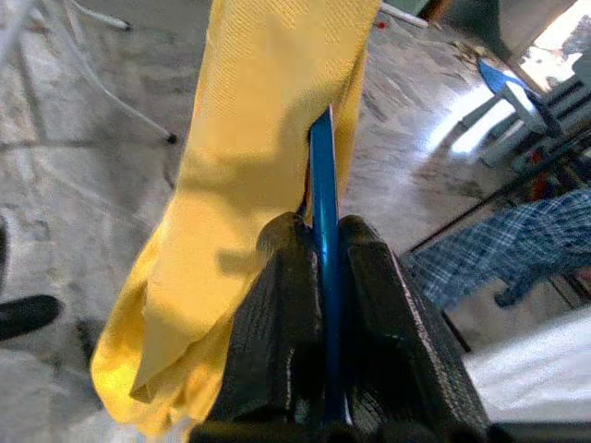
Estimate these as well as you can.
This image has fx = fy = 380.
Depth comparison between the surface at (308, 47) and the surface at (577, 339): which is farther?
surface at (577, 339)
For my depth test, please say which of the surface at (216, 236) and the surface at (327, 188) is the farther object.
surface at (216, 236)
Under 41 cm from the camera, the surface at (115, 253)? Write 1 for yes and 0 for no.
0
i need the depth for the surface at (70, 408)
In centimetres, please. Digits only.
65.4
From the camera, how far is the surface at (220, 214) in centimetres? Digits only.
12.8
